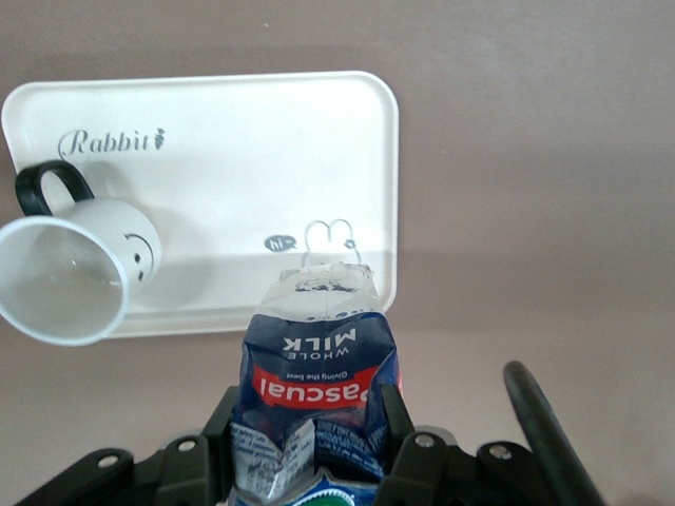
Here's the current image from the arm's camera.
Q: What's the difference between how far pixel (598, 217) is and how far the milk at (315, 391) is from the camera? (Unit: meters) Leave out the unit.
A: 0.258
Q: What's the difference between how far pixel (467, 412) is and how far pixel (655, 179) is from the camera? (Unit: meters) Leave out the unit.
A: 0.084
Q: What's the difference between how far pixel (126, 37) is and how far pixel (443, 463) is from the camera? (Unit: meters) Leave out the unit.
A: 0.200
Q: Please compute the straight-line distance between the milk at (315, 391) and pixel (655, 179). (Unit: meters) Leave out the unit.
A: 0.407
